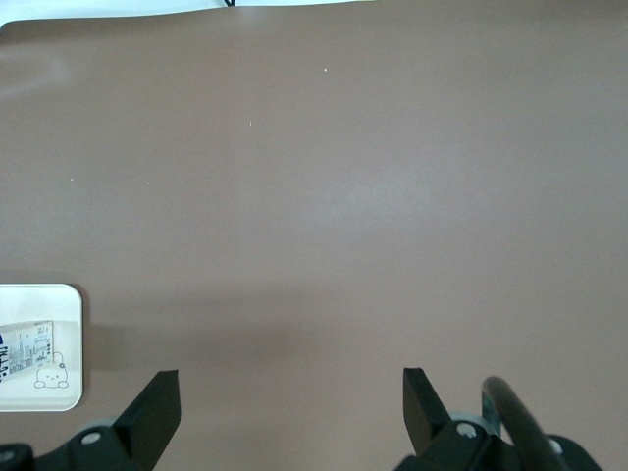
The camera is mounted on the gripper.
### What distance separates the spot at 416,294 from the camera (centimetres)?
The camera is 64.4 cm from the spot at 416,294.

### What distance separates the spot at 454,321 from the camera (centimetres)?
The camera is 64.3 cm from the spot at 454,321.

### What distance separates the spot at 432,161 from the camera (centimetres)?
The camera is 64.3 cm from the spot at 432,161.

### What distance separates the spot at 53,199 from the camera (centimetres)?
The camera is 65.7 cm from the spot at 53,199.

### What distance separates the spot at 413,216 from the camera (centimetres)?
The camera is 64.4 cm from the spot at 413,216.

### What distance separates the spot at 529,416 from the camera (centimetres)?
The camera is 10.5 cm from the spot at 529,416.

